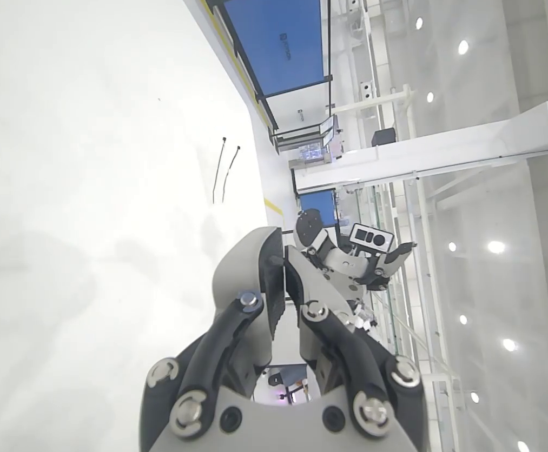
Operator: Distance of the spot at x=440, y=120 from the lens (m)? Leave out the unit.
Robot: 4.09
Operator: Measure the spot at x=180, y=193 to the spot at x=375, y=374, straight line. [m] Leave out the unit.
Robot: 0.30
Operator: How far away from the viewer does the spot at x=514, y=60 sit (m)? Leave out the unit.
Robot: 2.83
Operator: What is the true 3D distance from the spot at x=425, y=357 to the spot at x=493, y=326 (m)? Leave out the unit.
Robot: 1.47
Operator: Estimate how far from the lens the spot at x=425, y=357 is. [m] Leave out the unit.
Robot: 4.44
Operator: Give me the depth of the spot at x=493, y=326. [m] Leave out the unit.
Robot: 3.47
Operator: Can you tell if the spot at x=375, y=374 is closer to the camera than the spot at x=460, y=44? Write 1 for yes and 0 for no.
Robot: 1
